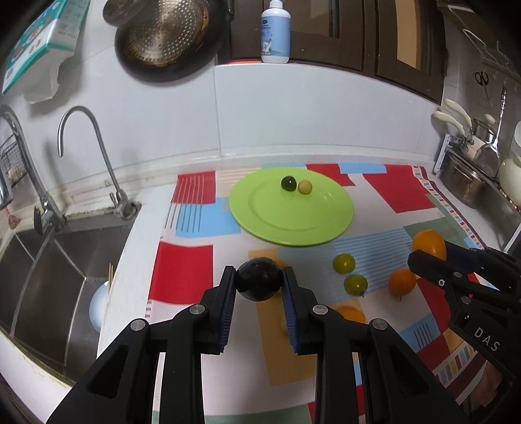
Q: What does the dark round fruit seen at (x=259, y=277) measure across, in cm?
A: 2.7 cm
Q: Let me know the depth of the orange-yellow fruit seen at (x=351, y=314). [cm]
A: 17.9 cm
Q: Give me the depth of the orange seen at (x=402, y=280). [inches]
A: 7.7 in
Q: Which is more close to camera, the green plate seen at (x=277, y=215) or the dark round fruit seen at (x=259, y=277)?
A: the dark round fruit
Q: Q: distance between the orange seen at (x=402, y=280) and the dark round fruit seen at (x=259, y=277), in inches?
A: 8.2 in
